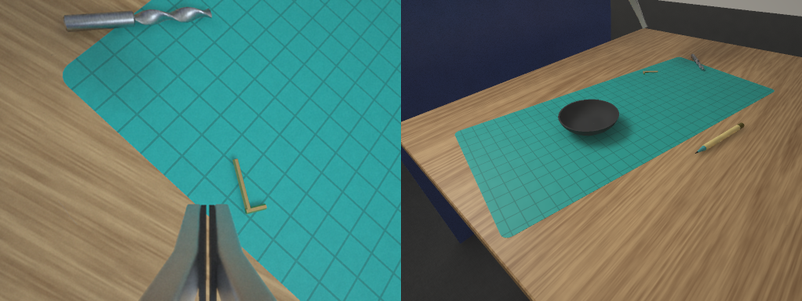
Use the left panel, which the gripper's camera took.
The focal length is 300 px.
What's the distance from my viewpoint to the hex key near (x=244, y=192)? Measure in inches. 8.4 in
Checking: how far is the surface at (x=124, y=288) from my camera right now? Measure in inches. 7.3 in
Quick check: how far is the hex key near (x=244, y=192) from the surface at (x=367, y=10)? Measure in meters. 0.220 m
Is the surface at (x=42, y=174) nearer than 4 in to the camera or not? Nope
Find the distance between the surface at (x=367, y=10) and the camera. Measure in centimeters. 28.4 cm
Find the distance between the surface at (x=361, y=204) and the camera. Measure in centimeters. 23.3 cm
